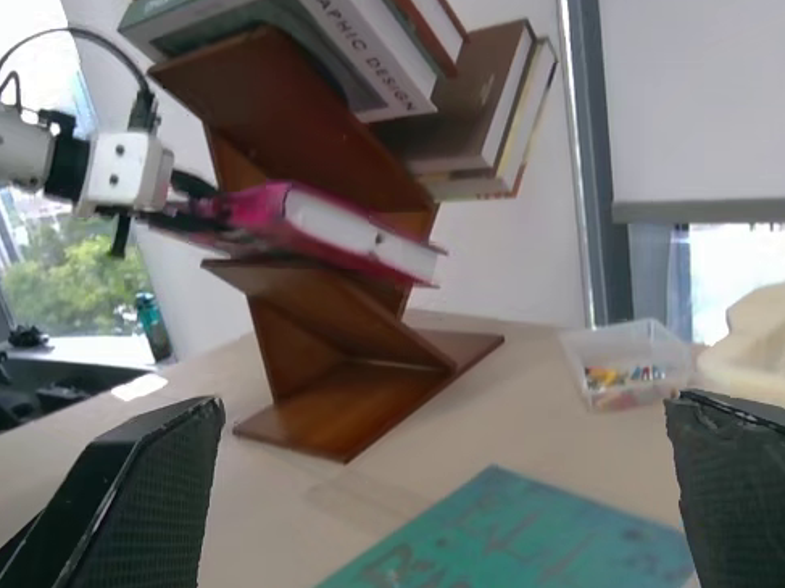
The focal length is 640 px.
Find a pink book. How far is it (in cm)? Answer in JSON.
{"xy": [295, 218], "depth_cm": 45.4}
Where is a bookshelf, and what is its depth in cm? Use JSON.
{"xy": [350, 369], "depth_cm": 71.2}
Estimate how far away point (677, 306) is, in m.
0.910
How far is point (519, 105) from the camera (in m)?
0.564
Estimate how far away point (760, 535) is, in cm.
7.5
